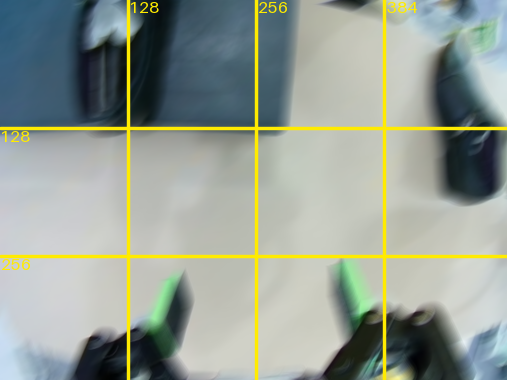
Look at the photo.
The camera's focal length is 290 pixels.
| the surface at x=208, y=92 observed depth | 288 millimetres |
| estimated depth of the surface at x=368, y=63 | 375 millimetres |
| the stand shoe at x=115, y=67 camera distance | 238 millimetres |
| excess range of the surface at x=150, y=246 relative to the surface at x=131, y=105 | 150 millimetres |
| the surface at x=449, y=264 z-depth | 427 millimetres |
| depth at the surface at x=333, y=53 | 368 millimetres |
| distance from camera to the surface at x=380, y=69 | 378 millimetres |
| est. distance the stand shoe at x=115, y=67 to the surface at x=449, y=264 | 581 millimetres |
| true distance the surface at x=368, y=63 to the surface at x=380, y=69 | 23 millimetres |
